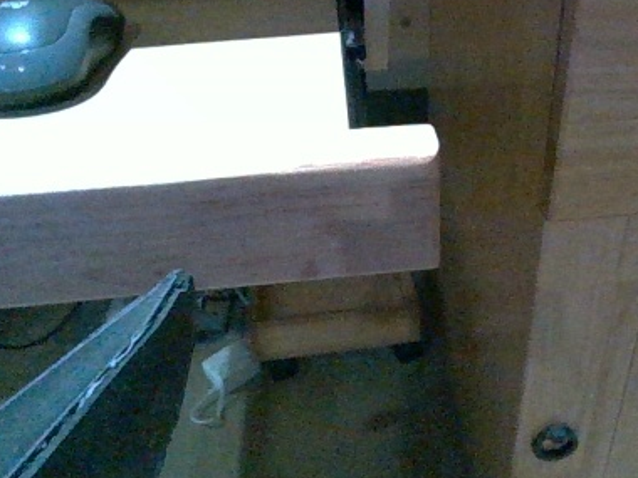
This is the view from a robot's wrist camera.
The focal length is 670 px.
**What's the camera depth reading for the mouse? Report lengths in metres. Tell me briefly.**
From the lens, the mouse is about 0.26 meters away.

**Should you shift left or right to be lined up with the mouse? Tell me briefly.**
The mouse lies to the gripper's left.

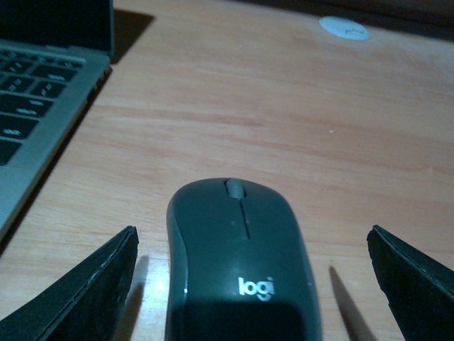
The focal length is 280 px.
**What's the camera depth reading for the mouse? Report lengths in metres. Tell me briefly.**
From the lens, the mouse is about 0.09 meters away.

**Should you shift left or right to be lined up with the laptop keyboard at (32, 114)? Tell me briefly.**
The laptop keyboard lies to the gripper's left.

